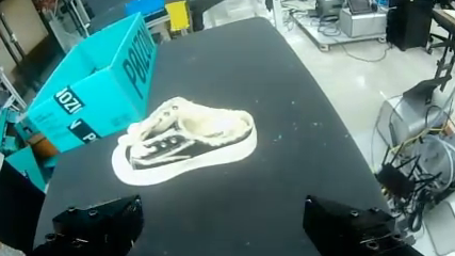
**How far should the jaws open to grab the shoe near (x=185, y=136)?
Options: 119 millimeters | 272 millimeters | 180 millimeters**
119 millimeters

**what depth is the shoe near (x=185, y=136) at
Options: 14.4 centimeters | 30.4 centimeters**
30.4 centimeters

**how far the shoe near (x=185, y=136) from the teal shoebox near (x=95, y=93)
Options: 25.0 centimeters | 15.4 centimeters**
25.0 centimeters

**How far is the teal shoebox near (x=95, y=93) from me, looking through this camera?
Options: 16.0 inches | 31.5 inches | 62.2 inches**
16.0 inches

